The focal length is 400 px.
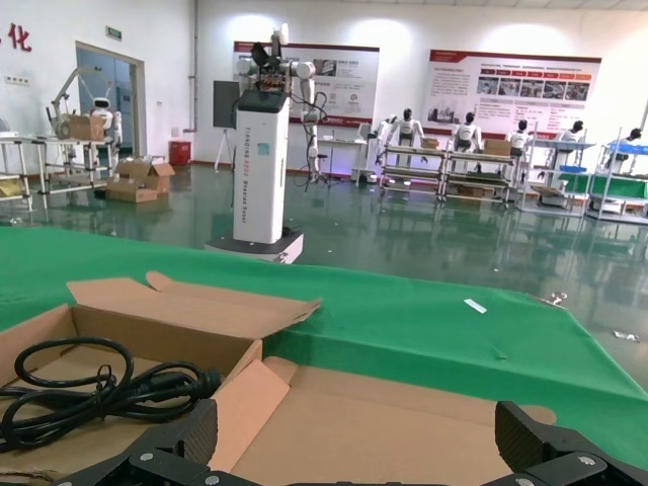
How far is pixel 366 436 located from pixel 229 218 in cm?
405.1

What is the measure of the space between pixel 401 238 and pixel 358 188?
237.4cm

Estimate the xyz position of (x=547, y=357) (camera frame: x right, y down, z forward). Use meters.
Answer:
(0.297, 0.151, 0.528)

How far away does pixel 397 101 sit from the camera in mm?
6370

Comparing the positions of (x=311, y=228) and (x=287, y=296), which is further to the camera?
(x=311, y=228)

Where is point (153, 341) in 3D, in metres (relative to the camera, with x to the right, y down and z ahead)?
(-0.200, 0.111, 0.456)

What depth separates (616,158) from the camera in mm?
4910

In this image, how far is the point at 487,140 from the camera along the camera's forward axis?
19.662 feet

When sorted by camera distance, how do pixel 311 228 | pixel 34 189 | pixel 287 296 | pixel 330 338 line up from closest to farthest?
pixel 330 338, pixel 287 296, pixel 311 228, pixel 34 189

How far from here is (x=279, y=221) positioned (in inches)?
107.06

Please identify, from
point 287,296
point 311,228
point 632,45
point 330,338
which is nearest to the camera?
point 330,338

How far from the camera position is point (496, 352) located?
0.531 meters

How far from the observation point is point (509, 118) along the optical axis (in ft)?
20.240

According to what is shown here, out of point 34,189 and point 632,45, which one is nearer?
point 34,189

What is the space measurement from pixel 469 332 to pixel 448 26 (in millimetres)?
6658

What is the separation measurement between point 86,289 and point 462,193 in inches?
242.48

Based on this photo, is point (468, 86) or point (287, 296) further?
point (468, 86)

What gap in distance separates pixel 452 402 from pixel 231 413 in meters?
0.237

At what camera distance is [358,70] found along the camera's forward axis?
631.4 centimetres

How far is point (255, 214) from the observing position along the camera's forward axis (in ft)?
8.540

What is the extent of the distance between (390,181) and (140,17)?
14.491ft

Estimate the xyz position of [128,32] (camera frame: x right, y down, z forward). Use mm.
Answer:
(-2786, -2990, 5517)

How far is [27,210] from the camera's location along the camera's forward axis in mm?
3985
